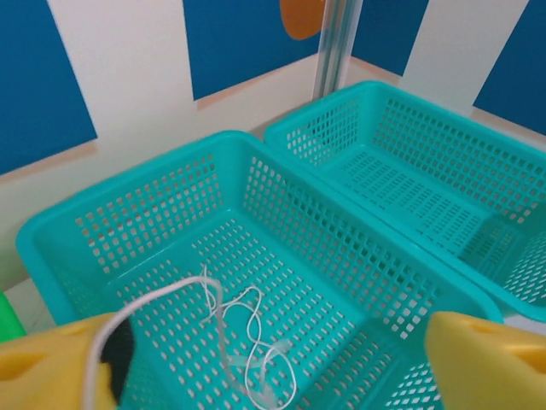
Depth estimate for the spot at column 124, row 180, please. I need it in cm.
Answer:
34.3cm
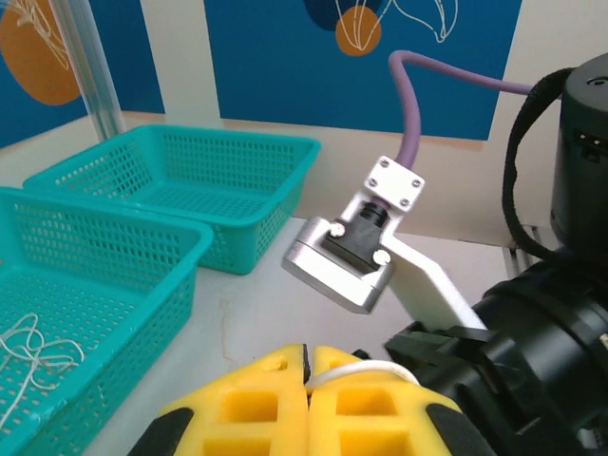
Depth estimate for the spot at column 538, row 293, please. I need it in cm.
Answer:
15.0cm
